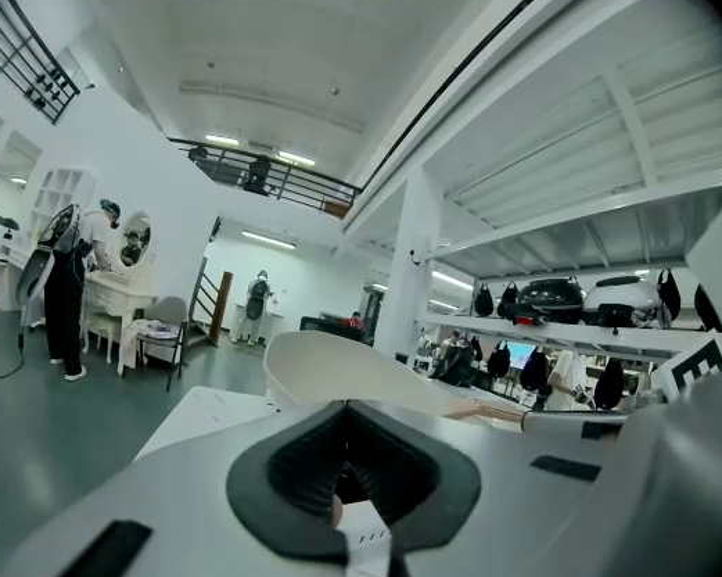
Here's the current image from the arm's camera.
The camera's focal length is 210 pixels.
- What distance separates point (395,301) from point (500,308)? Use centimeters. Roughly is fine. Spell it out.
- seventy-eight centimetres
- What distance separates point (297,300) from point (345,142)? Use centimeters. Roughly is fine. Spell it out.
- four hundred ninety-nine centimetres
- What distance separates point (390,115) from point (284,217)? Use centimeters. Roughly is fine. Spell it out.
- three hundred sixty-nine centimetres
